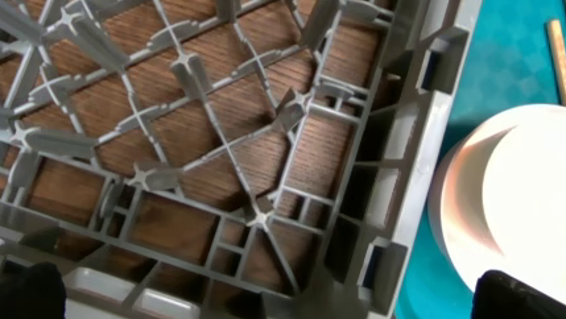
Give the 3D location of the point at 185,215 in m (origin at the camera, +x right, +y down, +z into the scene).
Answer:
(-0.061, 0.034, 0.266)

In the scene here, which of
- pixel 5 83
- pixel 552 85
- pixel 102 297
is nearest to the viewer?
pixel 102 297

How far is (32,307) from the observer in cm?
8.4

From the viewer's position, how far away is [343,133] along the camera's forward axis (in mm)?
273

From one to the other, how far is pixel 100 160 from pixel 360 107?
163mm

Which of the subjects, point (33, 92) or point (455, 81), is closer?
point (455, 81)

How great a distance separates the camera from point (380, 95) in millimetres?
262

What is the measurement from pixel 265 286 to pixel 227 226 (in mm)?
44

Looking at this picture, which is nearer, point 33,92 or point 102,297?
point 102,297

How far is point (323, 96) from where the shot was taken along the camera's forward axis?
0.269 meters

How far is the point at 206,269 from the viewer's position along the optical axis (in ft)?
0.832

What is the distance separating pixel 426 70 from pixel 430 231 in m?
0.119

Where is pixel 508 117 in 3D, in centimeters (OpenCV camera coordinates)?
(12.2, -2.3, 23.4)

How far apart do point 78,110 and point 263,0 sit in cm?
13.3

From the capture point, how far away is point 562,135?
196 mm

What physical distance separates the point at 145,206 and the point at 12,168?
0.076m

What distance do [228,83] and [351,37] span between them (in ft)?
0.281

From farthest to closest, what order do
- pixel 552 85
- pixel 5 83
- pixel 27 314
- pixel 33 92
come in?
pixel 552 85, pixel 5 83, pixel 33 92, pixel 27 314

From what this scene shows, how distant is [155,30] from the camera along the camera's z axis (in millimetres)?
267

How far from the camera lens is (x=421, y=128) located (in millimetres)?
181

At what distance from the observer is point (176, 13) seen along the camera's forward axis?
0.268 metres

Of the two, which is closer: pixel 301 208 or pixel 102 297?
pixel 102 297

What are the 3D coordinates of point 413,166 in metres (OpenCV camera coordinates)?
(0.053, 0.003, 0.177)
